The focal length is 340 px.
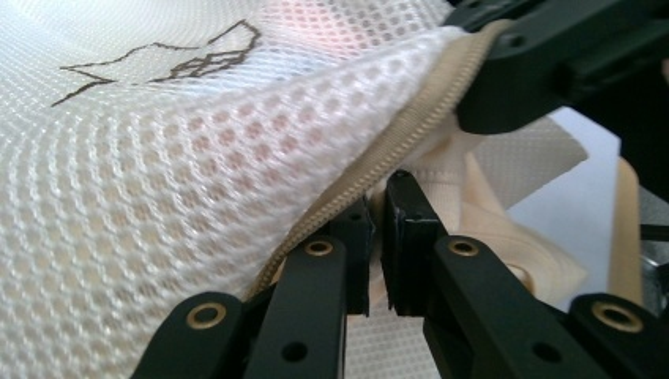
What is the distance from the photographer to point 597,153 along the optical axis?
0.292 metres

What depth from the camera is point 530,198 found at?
245 millimetres

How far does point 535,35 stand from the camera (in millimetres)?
61

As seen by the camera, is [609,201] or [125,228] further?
[609,201]

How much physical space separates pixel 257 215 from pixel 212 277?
21 millimetres

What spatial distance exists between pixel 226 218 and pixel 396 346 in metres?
0.106

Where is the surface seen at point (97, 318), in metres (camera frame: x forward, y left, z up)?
(0.095, 0.066, -0.036)

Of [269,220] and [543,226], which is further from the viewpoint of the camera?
[543,226]

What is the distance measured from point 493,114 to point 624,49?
0.023 metres

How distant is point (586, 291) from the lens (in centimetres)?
21.5

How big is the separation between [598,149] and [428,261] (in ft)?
1.008

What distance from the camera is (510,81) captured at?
0.065m

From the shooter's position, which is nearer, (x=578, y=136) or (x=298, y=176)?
(x=298, y=176)

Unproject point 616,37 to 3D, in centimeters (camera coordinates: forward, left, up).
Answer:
(6.1, -5.1, 2.7)

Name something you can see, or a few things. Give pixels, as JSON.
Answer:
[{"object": "mesh", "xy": [316, 24]}]

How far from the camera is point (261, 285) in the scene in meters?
0.085

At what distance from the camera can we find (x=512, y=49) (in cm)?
6.2

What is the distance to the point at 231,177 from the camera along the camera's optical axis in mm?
92
